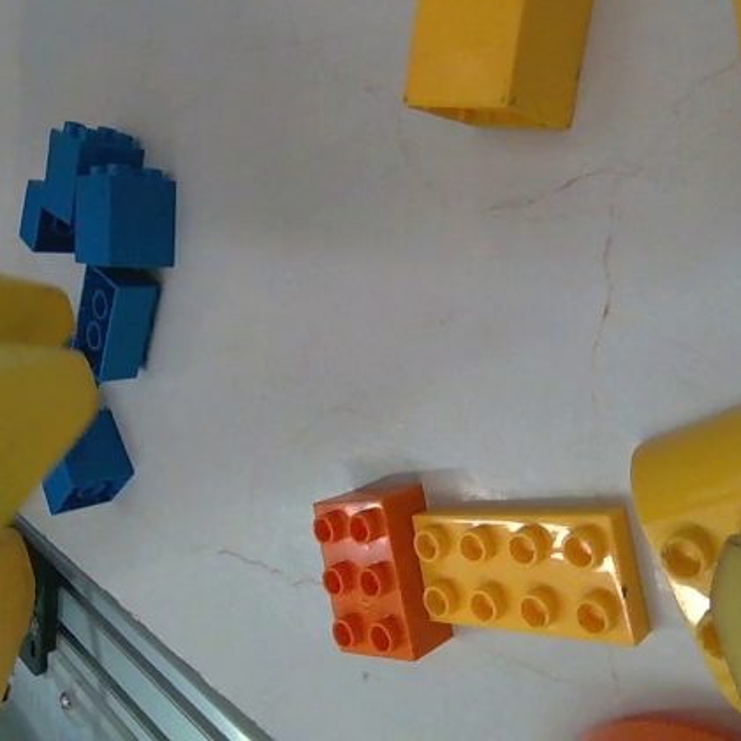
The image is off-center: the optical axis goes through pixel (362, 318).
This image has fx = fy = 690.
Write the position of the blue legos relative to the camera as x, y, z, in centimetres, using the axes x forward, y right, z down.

(28.8, -10.8, -3.3)

